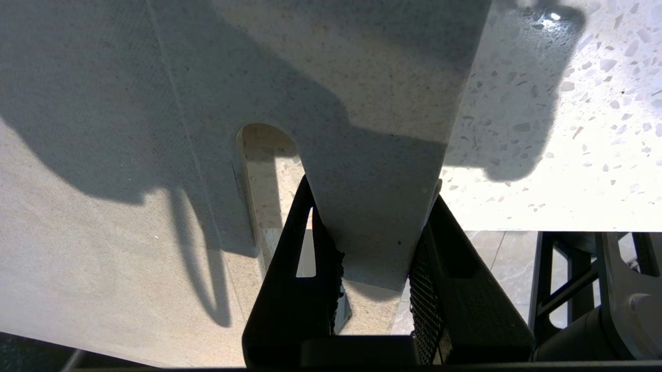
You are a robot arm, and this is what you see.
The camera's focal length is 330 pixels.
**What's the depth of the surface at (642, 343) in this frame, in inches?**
About 14.5 in

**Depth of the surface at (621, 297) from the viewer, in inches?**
About 15.6 in

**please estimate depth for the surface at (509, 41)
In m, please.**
About 0.097 m

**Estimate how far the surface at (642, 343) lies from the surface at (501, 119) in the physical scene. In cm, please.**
About 43.4 cm

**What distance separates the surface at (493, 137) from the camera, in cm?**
About 11.8 cm

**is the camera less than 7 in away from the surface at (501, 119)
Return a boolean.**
True

